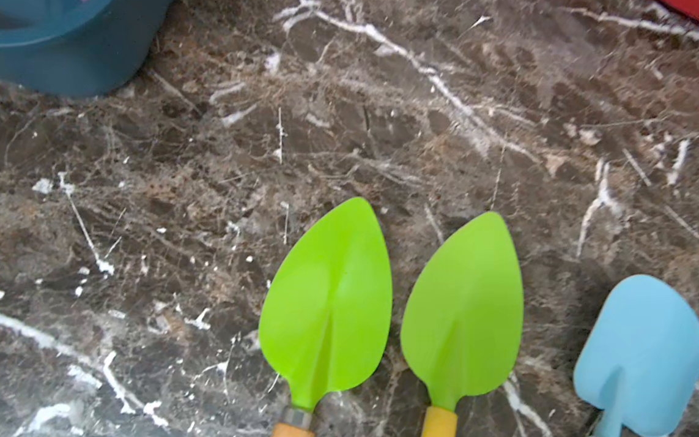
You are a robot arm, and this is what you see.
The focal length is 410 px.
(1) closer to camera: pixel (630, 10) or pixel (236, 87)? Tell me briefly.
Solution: Looks like pixel (236, 87).
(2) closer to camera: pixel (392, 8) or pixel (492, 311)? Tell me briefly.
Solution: Looks like pixel (492, 311).
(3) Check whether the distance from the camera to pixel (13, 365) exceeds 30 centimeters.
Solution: no
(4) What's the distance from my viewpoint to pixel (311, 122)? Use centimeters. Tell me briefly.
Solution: Close to 27 centimeters.
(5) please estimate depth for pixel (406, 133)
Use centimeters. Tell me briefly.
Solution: 27 centimeters or so.
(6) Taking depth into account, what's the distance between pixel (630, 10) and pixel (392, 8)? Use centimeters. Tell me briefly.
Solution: They're about 19 centimeters apart.
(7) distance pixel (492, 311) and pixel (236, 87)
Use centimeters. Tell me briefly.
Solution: They're about 21 centimeters apart.
